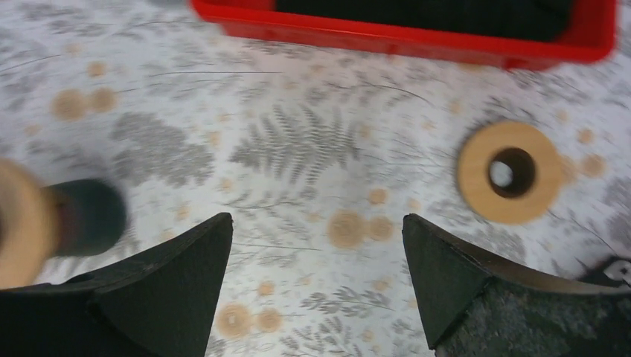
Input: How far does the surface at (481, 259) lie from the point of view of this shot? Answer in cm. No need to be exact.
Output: 9 cm.
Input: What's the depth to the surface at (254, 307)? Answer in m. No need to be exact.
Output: The camera is 0.38 m from the surface at (254, 307).
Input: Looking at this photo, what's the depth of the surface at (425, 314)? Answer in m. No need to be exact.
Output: The camera is 0.12 m from the surface at (425, 314).
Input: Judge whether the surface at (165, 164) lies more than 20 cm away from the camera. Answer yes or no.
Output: yes
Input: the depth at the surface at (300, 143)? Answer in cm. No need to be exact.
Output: Around 39 cm.
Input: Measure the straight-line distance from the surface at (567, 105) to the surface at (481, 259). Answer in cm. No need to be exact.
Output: Roughly 43 cm.
